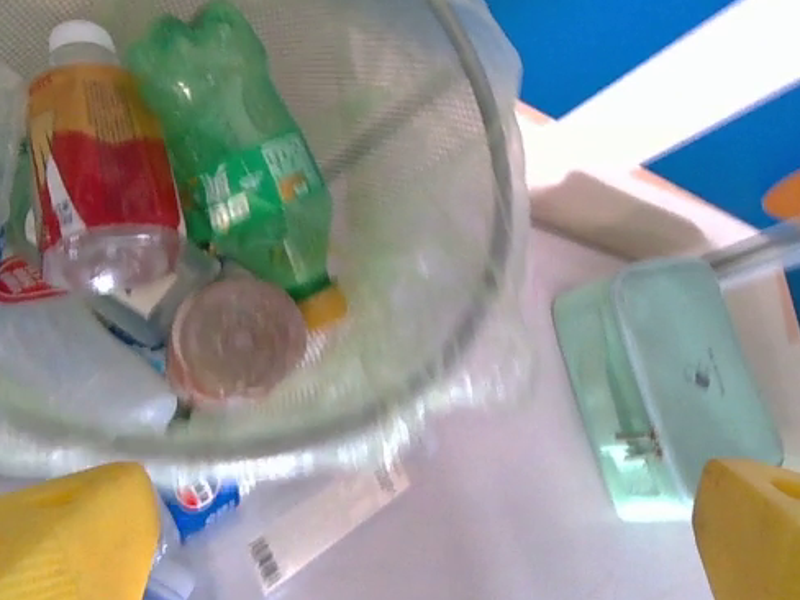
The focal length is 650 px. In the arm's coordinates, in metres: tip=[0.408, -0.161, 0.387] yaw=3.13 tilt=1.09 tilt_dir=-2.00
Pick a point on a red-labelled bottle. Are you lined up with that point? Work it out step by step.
Red-labelled bottle: pixel (94, 172)
Where the gripper would land, going straight down: (18, 574)
Gap right in the picture ≈ -0.036 m, ignoring height (the point only appears right of the landing spot because of the viewpoint)
Gap up in the picture ≈ 0.146 m
Picture right, in the arm's axes = (cos(yaw), sin(yaw)) = (cos(3.13), sin(3.13)) = (-1.000, 0.012)
Picture up, in the arm's axes = (-sin(yaw), cos(yaw)) = (-0.012, -1.000)
Move = gap right × picture right + gap up × picture up = -0.036 × (-1.000, 0.012) + 0.146 × (-0.012, -1.000) = (0.034, -0.146) m
Goal = tip + move = (0.408, -0.161) + (0.034, -0.146) = (0.442, -0.307) m
Length of the move = √(0.034² + (-0.146)²) = 0.150 m
Lined up (within 0.02 m)? 0.150 ≥ 0.02, so no
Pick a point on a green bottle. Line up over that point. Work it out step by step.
Green bottle: pixel (250, 184)
Where the gripper would land, going straight down: (18, 574)
Gap right in the picture ≈ 0.024 m
Gap up in the picture ≈ 0.152 m
Picture right, in the arm's axes = (cos(yaw), sin(yaw)) = (cos(3.13), sin(3.13)) = (-1.000, 0.012)
Picture up, in the arm's axes = (-sin(yaw), cos(yaw)) = (-0.012, -1.000)
Move = gap right × picture right + gap up × picture up = 0.024 × (-1.000, 0.012) + 0.152 × (-0.012, -1.000) = (-0.026, -0.152) m
Goal = tip + move = (0.408, -0.161) + (-0.026, -0.152) = (0.382, -0.313) m
Length of the move = √((-0.026)² + (-0.152)²) = 0.154 m
Lined up before moving (within 0.02 m)? 0.154 ≥ 0.02, so no
